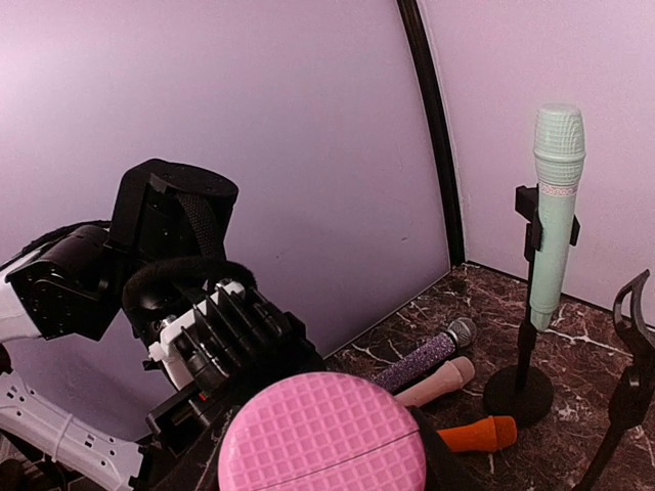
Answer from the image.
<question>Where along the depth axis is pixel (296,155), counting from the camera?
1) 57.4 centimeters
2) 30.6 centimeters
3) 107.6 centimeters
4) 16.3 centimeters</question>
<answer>1</answer>
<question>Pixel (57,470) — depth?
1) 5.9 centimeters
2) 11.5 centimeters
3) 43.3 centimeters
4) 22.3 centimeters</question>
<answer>3</answer>
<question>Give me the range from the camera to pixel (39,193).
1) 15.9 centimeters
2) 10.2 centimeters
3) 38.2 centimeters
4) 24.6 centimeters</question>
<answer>3</answer>
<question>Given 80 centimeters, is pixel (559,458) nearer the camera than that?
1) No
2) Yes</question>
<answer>2</answer>
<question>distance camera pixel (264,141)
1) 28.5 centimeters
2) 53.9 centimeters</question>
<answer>2</answer>
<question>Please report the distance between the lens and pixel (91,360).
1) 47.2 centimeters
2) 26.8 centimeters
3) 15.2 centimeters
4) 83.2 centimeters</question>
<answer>1</answer>
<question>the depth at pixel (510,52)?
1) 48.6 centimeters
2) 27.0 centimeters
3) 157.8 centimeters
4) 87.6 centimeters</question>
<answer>1</answer>
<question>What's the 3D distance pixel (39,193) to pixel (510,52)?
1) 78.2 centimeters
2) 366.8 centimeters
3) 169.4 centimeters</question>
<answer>1</answer>
